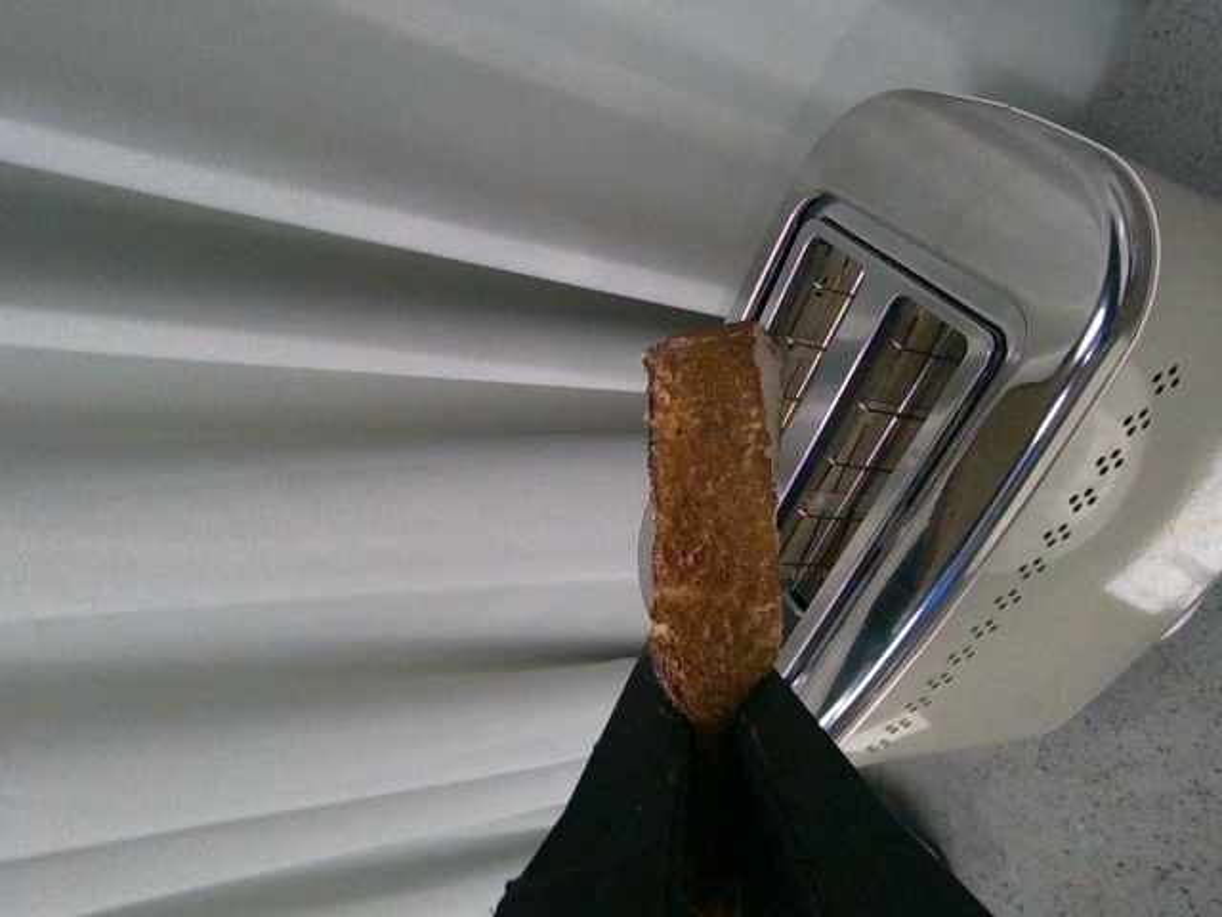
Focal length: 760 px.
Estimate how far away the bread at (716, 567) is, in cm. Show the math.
Physical size ≈ 4.6 cm
Endpoints: (712, 331), (720, 733)
Size in pixels = √((720 - 712)² + (733 - 331)²) = 402 px
Distance = focal length × physical size / size in pixels = 760 × 4.6 / 402 = 8.7 cm
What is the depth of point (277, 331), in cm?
32.7
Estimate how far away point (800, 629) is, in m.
0.276
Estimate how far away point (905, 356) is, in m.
0.243
